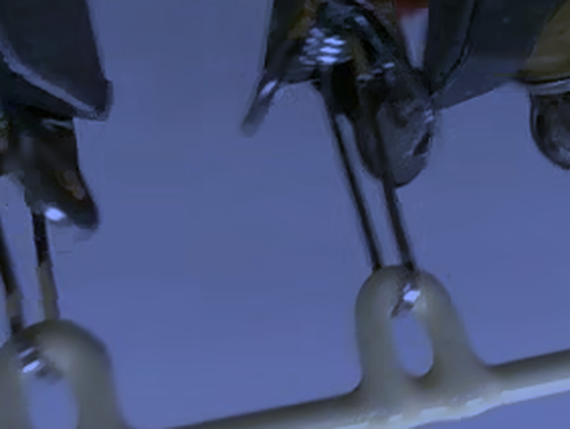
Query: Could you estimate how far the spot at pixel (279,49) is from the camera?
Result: About 116 millimetres from the camera.
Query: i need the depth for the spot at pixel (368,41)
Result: Its depth is about 107 millimetres.
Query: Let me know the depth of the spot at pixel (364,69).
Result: Looks like 104 millimetres.
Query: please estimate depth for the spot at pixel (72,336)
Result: Roughly 107 millimetres.
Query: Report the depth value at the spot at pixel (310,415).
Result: 117 millimetres from the camera.
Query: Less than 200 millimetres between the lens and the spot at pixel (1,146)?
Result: yep
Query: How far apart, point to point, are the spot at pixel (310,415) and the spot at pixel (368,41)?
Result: Roughly 54 millimetres.
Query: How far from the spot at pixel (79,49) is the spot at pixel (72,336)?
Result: Best guess: 38 millimetres.
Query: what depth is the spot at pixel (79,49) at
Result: The camera is 98 millimetres from the spot at pixel (79,49).
